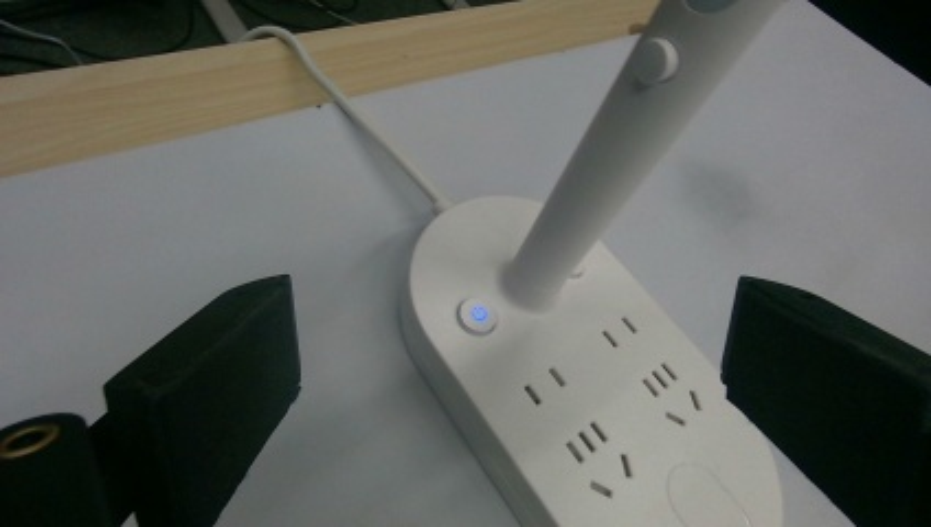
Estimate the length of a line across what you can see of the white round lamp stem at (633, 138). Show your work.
Physical size: about 2.1 cm
Edge pixels: (597, 110), (660, 159)
Size in the image = sqrt((660 - 597)^2 + (159 - 110)^2) = 80 px
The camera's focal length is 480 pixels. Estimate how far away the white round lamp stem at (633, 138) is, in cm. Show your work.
Distance from the camera = focal length * physical size / size in the image = 480 * 2.1 / 80 = 12.6 cm
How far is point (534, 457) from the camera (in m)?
0.162
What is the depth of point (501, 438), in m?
0.163
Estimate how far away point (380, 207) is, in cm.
24.2
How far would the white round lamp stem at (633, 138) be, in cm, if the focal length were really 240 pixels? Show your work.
Distance from the camera = focal length * physical size / size in the image = 240 * 2.1 / 80 = 6.3 cm
